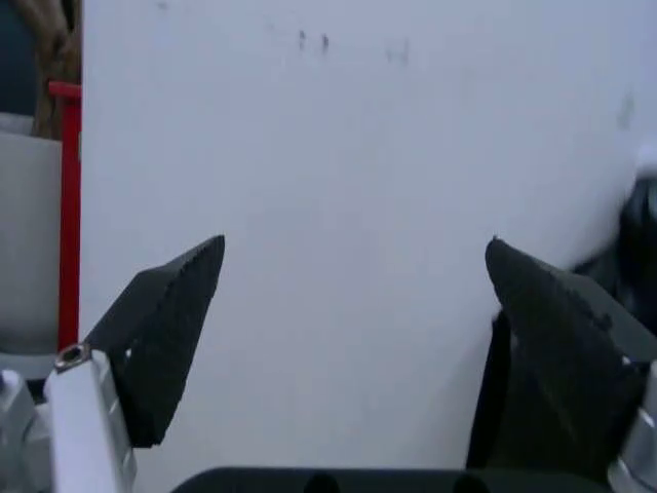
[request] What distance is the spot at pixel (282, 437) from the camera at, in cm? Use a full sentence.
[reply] The spot at pixel (282, 437) sits 45.9 cm from the camera.
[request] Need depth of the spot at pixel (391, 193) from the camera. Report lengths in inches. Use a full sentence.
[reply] The estimated depth of the spot at pixel (391, 193) from the camera is 17.3 in.
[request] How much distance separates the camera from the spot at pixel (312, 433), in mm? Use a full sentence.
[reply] The estimated depth of the spot at pixel (312, 433) from the camera is 457 mm.
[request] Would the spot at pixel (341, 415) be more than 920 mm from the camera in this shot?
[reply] no
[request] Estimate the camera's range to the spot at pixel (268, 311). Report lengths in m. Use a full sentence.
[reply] In camera coordinates, the spot at pixel (268, 311) has a depth of 0.441 m.
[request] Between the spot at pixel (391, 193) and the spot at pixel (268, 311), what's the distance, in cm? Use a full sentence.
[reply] Taking depth into account, the spot at pixel (391, 193) and the spot at pixel (268, 311) are 20.0 cm apart.
